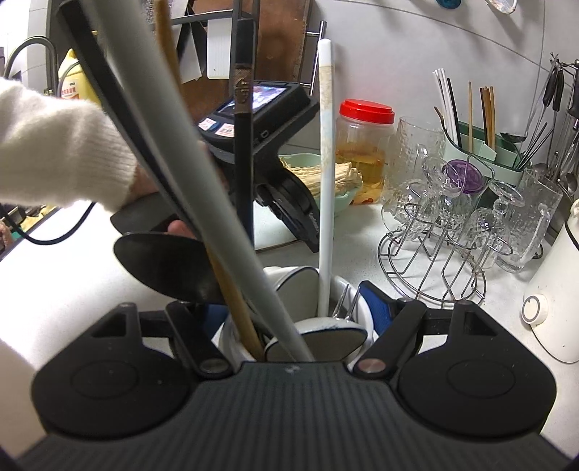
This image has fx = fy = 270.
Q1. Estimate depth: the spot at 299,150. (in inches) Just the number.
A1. 21.3

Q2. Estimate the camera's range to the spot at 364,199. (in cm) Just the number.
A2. 44.9

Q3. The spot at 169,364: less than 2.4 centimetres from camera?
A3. no

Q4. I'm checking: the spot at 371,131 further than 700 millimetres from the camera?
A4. no

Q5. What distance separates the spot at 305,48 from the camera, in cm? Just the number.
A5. 39.2

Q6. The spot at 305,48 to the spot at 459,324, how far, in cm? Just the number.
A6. 46.6

